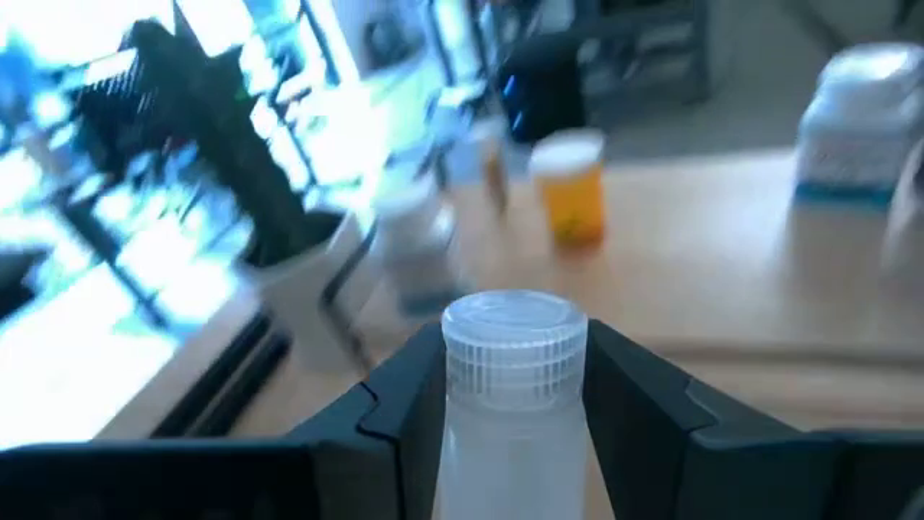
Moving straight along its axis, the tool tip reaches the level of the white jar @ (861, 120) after 0.157m.
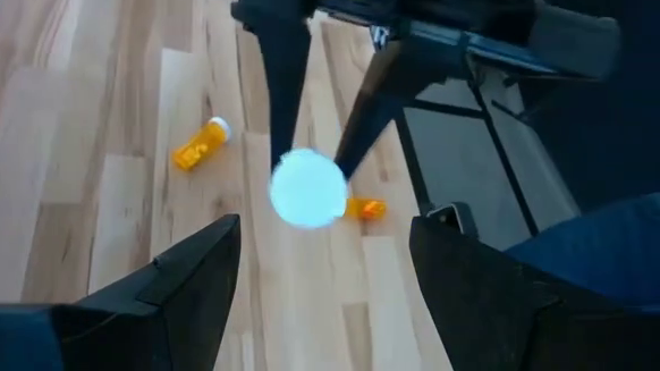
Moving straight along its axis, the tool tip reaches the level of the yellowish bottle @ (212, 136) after 0.270m.
